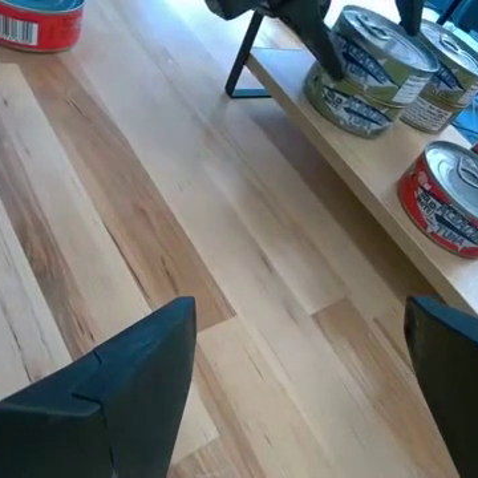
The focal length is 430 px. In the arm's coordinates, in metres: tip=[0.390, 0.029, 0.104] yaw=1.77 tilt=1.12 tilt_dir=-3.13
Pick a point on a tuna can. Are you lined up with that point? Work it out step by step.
Tuna can: pixel (388, 61)
Spot straight below the gripper: (191, 444)
Gap right in the image ≈ 0.083 m
Gap up in the image ≈ 0.229 m
Image right, in the arm's axes = (cos(yaw), sin(yaw)) = (cos(1.77), sin(1.77)) = (-0.198, 0.980)
Image up, in the arm's axes = (-sin(yaw), cos(yaw)) = (-0.980, -0.198)
Move = gap right × image right + gap up × image up = 0.083 × (-0.198, 0.980) + 0.229 × (-0.980, -0.198) = (-0.241, 0.036) m
New position = tip + move = (0.390, 0.029) + (-0.241, 0.036) = (0.149, 0.065) m
Distance to move = √((-0.241)² + 0.036²) = 0.244 m
Lined up (within 0.02 m)? 0.244 ≥ 0.02, so no
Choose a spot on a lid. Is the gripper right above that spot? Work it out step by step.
Lid: pixel (472, 179)
Spot straight below the gripper: (191, 444)
Gap right in the image ≈ 0.165 m
Gap up in the image ≈ 0.179 m
Image right, in the arm's axes = (cos(yaw), sin(yaw)) = (cos(1.77), sin(1.77)) = (-0.198, 0.980)
Image up, in the arm's axes = (-sin(yaw), cos(yaw)) = (-0.980, -0.198)
Move = gap right × image right + gap up × image up = 0.165 × (-0.198, 0.980) + 0.179 × (-0.980, -0.198) = (-0.208, 0.126) m
New position = tip + move = (0.390, 0.029) + (-0.208, 0.126) = (0.182, 0.155) m
Distance to move = √((-0.208)² + 0.126²) = 0.243 m
Lined up (within 0.02 m)? 0.243 ≥ 0.02, so no
